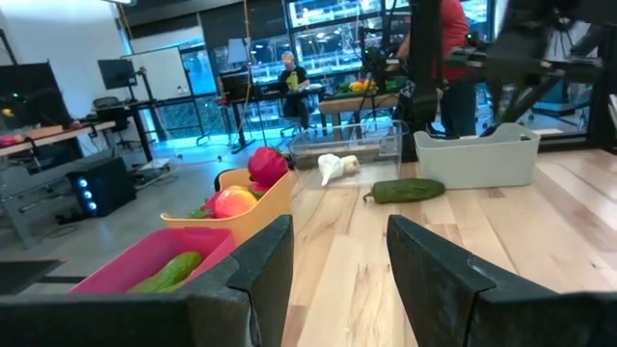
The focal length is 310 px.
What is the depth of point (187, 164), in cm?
470.7
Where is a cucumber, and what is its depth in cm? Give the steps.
Position in the image: (408, 189)
Endpoints: (368, 193), (444, 187)
Span in the image = sqrt((444 - 368)**2 + (193 - 187)**2) = 76 px
True span ~ 13.0 cm
Distance from the camera = focal length * true span / span in the image = 310 * 13.0 / 76 = 53.0 cm
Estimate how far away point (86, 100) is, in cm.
402.3
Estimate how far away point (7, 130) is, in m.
2.763
